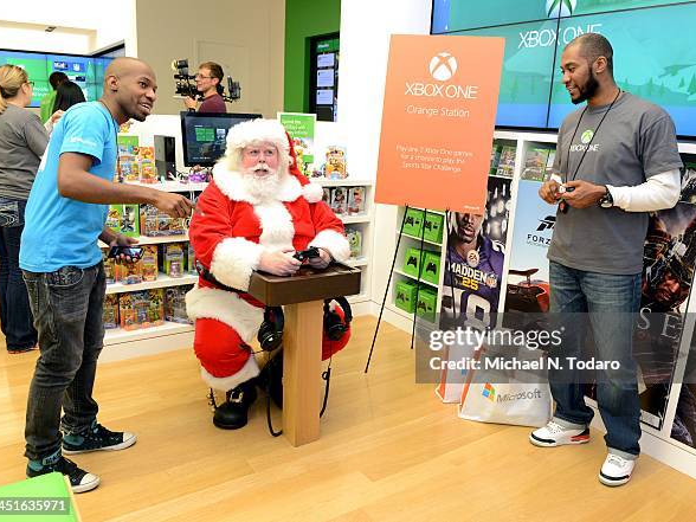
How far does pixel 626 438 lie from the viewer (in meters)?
2.43

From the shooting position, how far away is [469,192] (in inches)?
119

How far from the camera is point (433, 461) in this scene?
2.53m

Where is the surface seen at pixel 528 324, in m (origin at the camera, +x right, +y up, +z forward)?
(1.00, -0.35, 3.18)

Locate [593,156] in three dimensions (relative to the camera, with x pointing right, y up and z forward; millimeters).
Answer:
(989, 420, 2318)

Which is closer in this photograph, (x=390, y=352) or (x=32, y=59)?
(x=390, y=352)

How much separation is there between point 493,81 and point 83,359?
7.51 ft

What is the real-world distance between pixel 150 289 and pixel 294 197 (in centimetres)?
129

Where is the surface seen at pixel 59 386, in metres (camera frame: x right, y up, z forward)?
(-1.05, -0.46, 2.11)

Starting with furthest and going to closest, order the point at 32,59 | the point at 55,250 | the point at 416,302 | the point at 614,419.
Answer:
the point at 32,59, the point at 416,302, the point at 614,419, the point at 55,250

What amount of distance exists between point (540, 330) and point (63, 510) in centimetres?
251

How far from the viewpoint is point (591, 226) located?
92.9 inches

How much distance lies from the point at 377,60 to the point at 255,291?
2250 mm

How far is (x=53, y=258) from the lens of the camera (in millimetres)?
1993

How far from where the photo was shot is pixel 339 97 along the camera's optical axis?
443cm

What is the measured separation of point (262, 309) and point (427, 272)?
1.50 metres

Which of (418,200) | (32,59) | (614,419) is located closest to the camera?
(614,419)

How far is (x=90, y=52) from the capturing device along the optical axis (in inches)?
340

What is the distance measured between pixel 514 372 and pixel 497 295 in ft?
1.84

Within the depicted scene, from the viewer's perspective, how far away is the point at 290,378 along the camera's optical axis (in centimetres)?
259

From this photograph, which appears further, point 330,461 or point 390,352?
point 390,352

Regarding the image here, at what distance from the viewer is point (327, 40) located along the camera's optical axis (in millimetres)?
7357

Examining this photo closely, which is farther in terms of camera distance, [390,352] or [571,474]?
[390,352]
